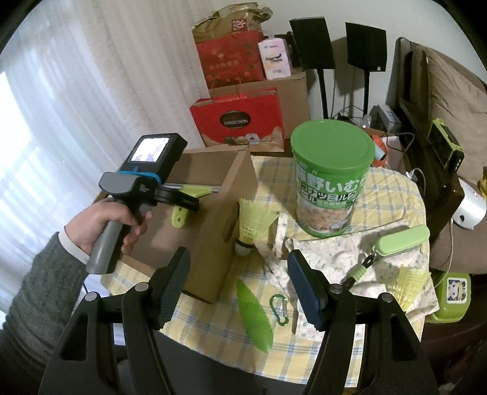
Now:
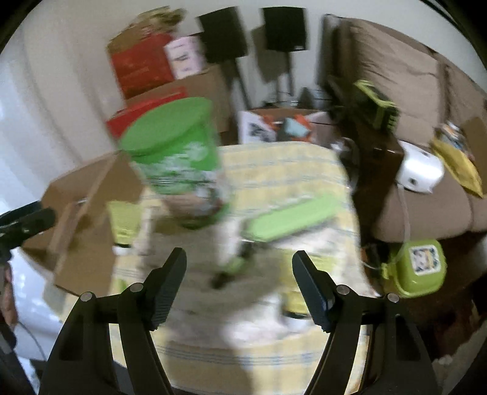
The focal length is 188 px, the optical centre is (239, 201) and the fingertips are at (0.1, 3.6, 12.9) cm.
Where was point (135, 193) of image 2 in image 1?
[254, 192]
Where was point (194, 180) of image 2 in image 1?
[353, 201]
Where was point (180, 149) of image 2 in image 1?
[360, 176]
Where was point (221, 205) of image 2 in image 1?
[348, 220]
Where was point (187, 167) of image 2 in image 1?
[353, 190]
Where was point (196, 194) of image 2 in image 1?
[346, 211]
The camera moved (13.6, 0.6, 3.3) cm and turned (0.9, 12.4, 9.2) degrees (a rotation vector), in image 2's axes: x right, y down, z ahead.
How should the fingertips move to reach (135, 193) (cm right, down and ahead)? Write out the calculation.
Match in image 1: (254, 192)
Lens distortion: too large to triangulate
Depth by eye ≈ 30.1 cm
Right of the camera ≈ -18.6 cm
Down from the camera ≈ -1.4 cm
Offset = (right, down, depth) − fingertips = (-18.6, -1.4, 30.1) − (0.1, 3.6, 12.9) = (-18.7, -5.0, 17.2) cm
Is that point where the fingertips would close? no
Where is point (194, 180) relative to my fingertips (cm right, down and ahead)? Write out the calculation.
Match in image 1: (353, 201)
Lens distortion: too large to triangulate
Depth by eye ≈ 18.9 cm
Right of the camera = (x − centre x) × depth / focal length = (194 − 239) × 18.9 / 188 = -4.5 cm
Down from the camera = (y − centre y) × depth / focal length = (180 − 201) × 18.9 / 188 = -2.1 cm
Offset = (right, down, depth) − fingertips = (-4.5, -2.1, 18.9) − (0.1, 3.6, 12.9) = (-4.6, -5.7, 6.0) cm
Is that point where the fingertips would close? no
